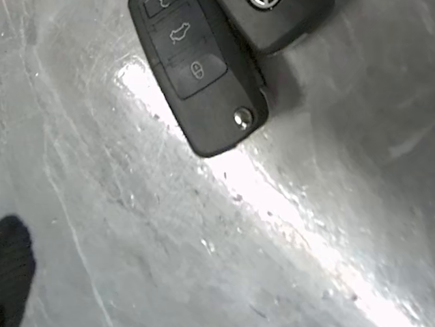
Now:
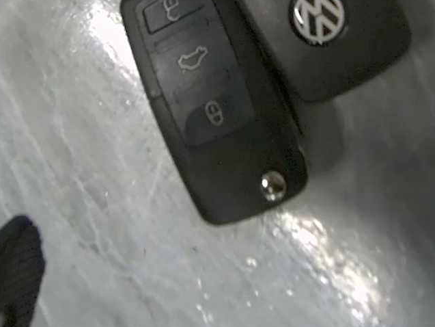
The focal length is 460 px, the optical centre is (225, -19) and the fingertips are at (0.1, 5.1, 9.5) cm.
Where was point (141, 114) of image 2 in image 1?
[149, 89]
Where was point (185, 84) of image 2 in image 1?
[176, 51]
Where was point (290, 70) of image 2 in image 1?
[248, 31]
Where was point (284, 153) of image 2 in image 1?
[249, 94]
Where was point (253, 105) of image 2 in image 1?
[224, 60]
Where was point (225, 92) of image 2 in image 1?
[204, 53]
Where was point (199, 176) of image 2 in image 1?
[190, 120]
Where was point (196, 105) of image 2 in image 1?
[184, 66]
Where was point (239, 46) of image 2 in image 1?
[212, 19]
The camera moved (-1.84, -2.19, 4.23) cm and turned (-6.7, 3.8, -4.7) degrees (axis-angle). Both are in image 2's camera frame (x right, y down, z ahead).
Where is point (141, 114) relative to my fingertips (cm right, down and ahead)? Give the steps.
Same point in image 1: (149, 89)
Lens distortion: small
With the camera's turn undone = (149, 89) rotated by (6.7, -3.8, 4.7) degrees = (113, 27)
Disparity in y = 27 - 114 = -87 px
Pixels from centre = 27 - (-19) = 46 px
Depth = (focal length * move down - pixels from centre * move ahead) / disparity = (460 * (-2.19) - 46 * 4.23) / (-87) = (-1007.4 - 194.58) / (-87) = -1201.98 / (-87) = 13.8 cm
Right of the camera ~ -2.6 cm
Down from the camera ~ 3.7 cm
From the fingertips = (right, down, depth) - fingertips = (-2.6, 3.7, 13.8) - (0.1, 5.1, 9.5) = (-2.7, -1.4, 4.3) cm
Between the fingers? no
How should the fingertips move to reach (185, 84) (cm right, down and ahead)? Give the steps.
Same point in image 1: (176, 51)
Lens distortion: small
With the camera's turn undone = (176, 51) rotated by (6.7, -3.8, 4.7) degrees = (142, -8)
Disparity in y = -8 - 84 = -92 px
Pixels from centre = -8 - (-19) = 11 px
Depth = (focal length * move down - pixels from centre * move ahead) / disparity = (460 * (-2.19) - 11 * 4.23) / (-92) = (-1007.4 - 46.53) / (-92) = -1053.93 / (-92) = 11.5 cm
Right of the camera ~ -1.0 cm
Down from the camera ~ 2.4 cm
From the fingertips = (right, down, depth) - fingertips = (-1.0, 2.4, 11.5) - (0.1, 5.1, 9.5) = (-1.1, -2.7, 2.0) cm
Between the fingers? no
